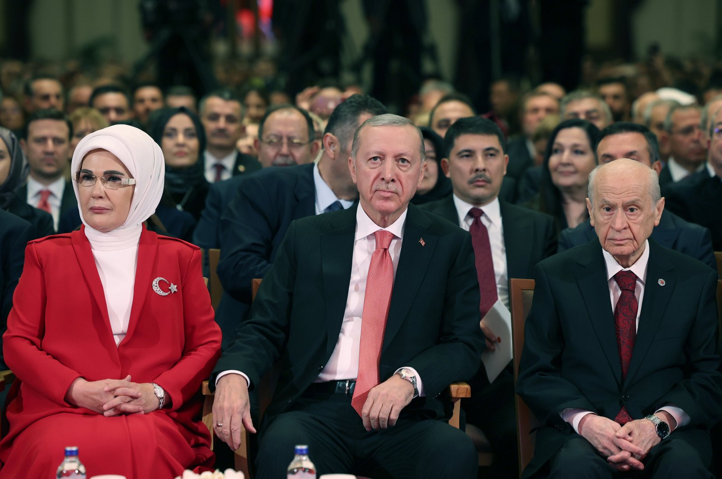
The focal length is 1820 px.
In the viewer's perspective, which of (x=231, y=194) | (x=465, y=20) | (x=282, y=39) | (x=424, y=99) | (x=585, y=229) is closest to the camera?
(x=585, y=229)

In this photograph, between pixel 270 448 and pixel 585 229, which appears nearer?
pixel 270 448

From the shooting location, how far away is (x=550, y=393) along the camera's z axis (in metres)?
6.36

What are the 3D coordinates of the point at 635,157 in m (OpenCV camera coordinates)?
(1.32, -0.40, 8.75)

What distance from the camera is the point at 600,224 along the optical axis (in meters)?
6.72

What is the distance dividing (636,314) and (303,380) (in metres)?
1.23

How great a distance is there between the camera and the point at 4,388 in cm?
644

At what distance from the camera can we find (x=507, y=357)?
758 cm

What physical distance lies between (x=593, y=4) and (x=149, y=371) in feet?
82.8

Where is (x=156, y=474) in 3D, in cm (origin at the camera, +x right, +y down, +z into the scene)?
(-67, 77, 592)

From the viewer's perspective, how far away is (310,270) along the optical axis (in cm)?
675

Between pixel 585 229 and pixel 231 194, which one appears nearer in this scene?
pixel 585 229

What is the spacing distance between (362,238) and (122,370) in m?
1.11

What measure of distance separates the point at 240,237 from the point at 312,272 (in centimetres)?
147

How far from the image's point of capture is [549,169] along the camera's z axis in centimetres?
988

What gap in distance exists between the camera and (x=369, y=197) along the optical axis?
22.3 ft

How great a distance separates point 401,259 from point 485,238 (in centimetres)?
196

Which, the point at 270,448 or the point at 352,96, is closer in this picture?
the point at 270,448

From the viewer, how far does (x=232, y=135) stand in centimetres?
1295

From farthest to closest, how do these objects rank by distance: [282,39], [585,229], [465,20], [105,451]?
[282,39]
[465,20]
[585,229]
[105,451]

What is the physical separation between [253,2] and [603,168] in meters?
39.0

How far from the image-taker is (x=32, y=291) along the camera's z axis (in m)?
6.28

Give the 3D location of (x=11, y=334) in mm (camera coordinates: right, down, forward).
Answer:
(-1196, 325, 6219)
